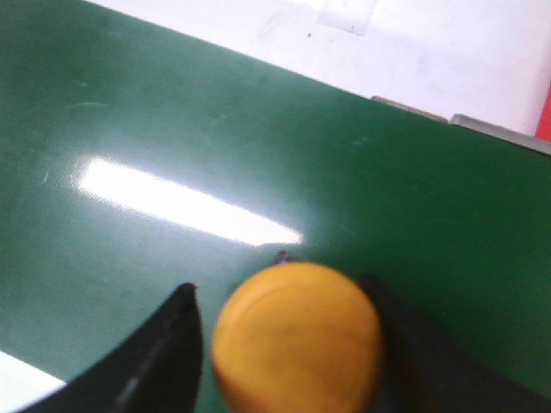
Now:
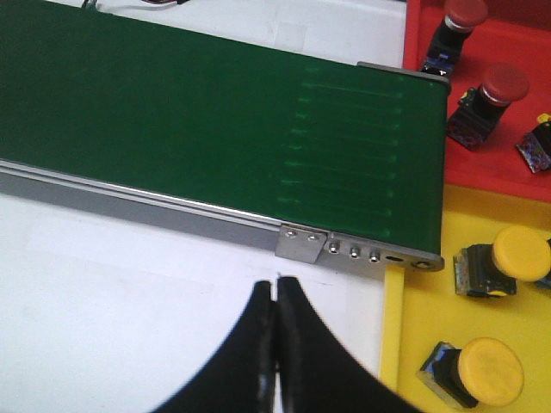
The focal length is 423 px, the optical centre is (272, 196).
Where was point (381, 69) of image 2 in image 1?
[502, 139]
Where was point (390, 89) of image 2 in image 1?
[511, 190]
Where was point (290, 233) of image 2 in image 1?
out of view
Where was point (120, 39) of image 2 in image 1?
[15, 29]
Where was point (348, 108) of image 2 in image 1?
[412, 225]
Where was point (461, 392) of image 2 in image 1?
out of view
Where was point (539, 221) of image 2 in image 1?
out of view
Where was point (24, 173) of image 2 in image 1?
out of view
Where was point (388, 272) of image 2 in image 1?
out of view
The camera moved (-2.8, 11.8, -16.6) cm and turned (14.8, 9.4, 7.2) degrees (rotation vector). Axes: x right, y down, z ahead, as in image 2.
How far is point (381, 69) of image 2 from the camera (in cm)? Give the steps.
In image 1: (502, 139)
Lens distortion: small
Corrected for the turn = (502, 139) rotated by (-14.8, -9.4, -7.2) degrees = (416, 227)
Parallax in y = 227 - 69 = 158 px
Pixels from centre = 227 - 196 = 31 px
Depth = (focal length × move down - pixels from centre × move ahead) / parallax = (423 × 11.8 - 31 × (-16.6)) / 158 = (4991.4 - (-514.6)) / 158 = 5506 / 158 = 34.8 cm
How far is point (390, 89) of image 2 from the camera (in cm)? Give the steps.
In image 1: (511, 190)
Lens distortion: small
Corrected for the turn = (511, 190) rotated by (-14.8, -9.4, -7.2) degrees = (434, 273)
Parallax in y = 273 - 89 = 184 px
Pixels from centre = 273 - 196 = 77 px
Depth = (focal length × move down - pixels from centre × move ahead) / parallax = (423 × 11.8 - 77 × (-16.6)) / 184 = (4991.4 - (-1278.2)) / 184 = 6269.6 / 184 = 34.1 cm
